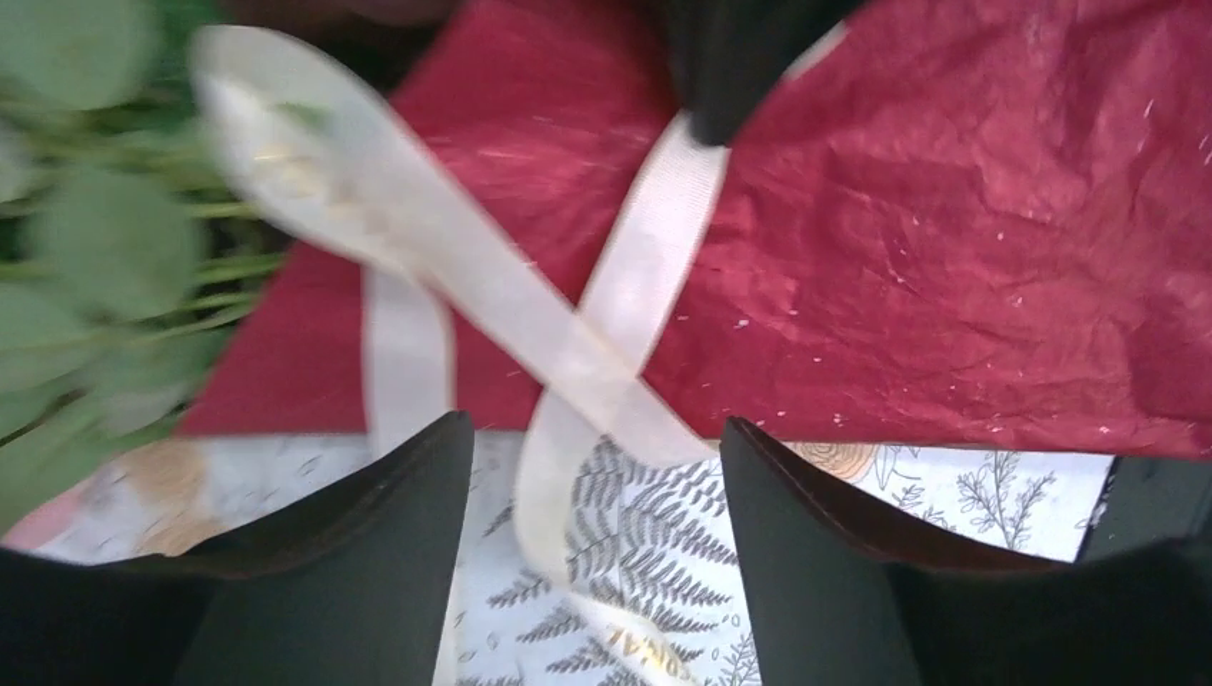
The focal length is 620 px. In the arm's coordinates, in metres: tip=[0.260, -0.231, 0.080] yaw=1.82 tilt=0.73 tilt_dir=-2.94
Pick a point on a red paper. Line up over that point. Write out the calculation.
Red paper: pixel (948, 293)
Where the gripper would land: (596, 393)
Error right in the picture ≈ 0.102 m
Error up in the picture ≈ 0.031 m
Picture right, in the arm's axes = (cos(yaw), sin(yaw)) = (cos(1.82), sin(1.82)) = (-0.247, 0.969)
Picture up, in the arm's axes = (-sin(yaw), cos(yaw)) = (-0.969, -0.247)
Move = error right * picture right + error up * picture up = 0.102 * (-0.247, 0.969) + 0.031 * (-0.969, -0.247) = (-0.055, 0.091) m
Target = tip + move = (0.260, -0.231) + (-0.055, 0.091) = (0.205, -0.140) m
Length of the move = sqrt((-0.055)^2 + 0.091^2) = 0.106 m
Already lined up (within 0.02 m)? 0.106 >= 0.02, so no
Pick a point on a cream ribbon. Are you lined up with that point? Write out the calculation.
Cream ribbon: pixel (346, 182)
Where the gripper would land: (596, 393)
Error right in the picture ≈ -0.062 m
Error up in the picture ≈ 0.059 m
Picture right, in the arm's axes = (cos(yaw), sin(yaw)) = (cos(1.82), sin(1.82)) = (-0.247, 0.969)
Picture up, in the arm's axes = (-sin(yaw), cos(yaw)) = (-0.969, -0.247)
Move = error right * picture right + error up * picture up = -0.062 * (-0.247, 0.969) + 0.059 * (-0.969, -0.247) = (-0.042, -0.075) m
Target = tip + move = (0.260, -0.231) + (-0.042, -0.075) = (0.218, -0.306) m
Length of the move = sqrt((-0.042)^2 + (-0.075)^2) = 0.086 m
Lined up (within 0.02 m)? 0.086 >= 0.02, so no
